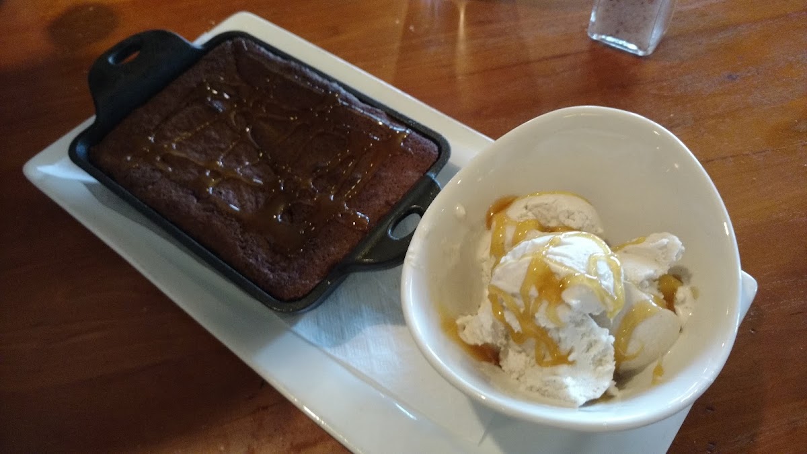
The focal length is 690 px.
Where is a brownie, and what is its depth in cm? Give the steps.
Pixel: (266, 164)
Endpoints: (106, 135), (404, 193)
Span in pixels = sqrt((404 - 106)**2 + (193 - 135)**2) = 304 px
Physical span ~ 14.5 cm
Depth = focal length * physical span / span in pixels = 690 * 14.5 / 304 = 32.9 cm
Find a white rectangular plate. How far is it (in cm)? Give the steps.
Pixel: (338, 333)
Endpoints: (67, 134), (662, 449)
Span in pixels = sqrt((662 - 67)**2 + (449 - 134)**2) = 673 px
Physical span ~ 29.3 cm
Depth = focal length * physical span / span in pixels = 690 * 29.3 / 673 = 30.0 cm
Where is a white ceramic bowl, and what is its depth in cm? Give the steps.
Pixel: (626, 208)
Endpoints: (408, 252), (738, 257)
Span in pixels = sqrt((738 - 408)**2 + (257 - 252)**2) = 330 px
Physical span ~ 12.2 cm
Depth = focal length * physical span / span in pixels = 690 * 12.2 / 330 = 25.5 cm
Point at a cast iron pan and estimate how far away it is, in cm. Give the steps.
Pixel: (169, 62)
Endpoints: (92, 72), (405, 253)
Span in pixels = sqrt((405 - 92)**2 + (253 - 72)**2) = 362 px
Physical span ~ 18.0 cm
Depth = focal length * physical span / span in pixels = 690 * 18.0 / 362 = 34.3 cm
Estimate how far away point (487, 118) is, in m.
0.374
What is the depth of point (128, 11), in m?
0.444
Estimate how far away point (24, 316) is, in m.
0.322
